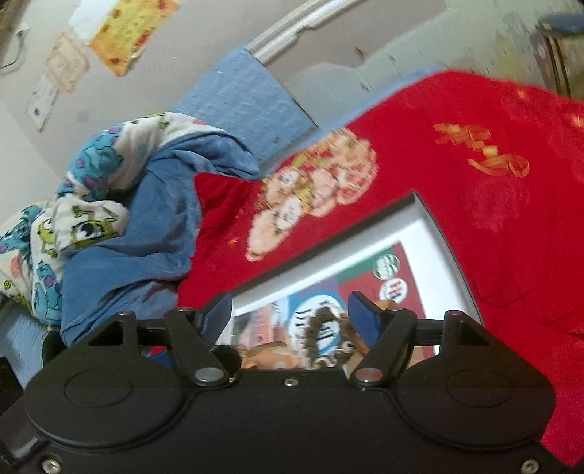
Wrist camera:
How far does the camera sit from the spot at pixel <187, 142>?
0.715 meters
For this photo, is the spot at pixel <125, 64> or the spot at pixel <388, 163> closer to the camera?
The spot at pixel <388, 163>
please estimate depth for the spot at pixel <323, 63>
0.779 meters
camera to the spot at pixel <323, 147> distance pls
0.605 meters
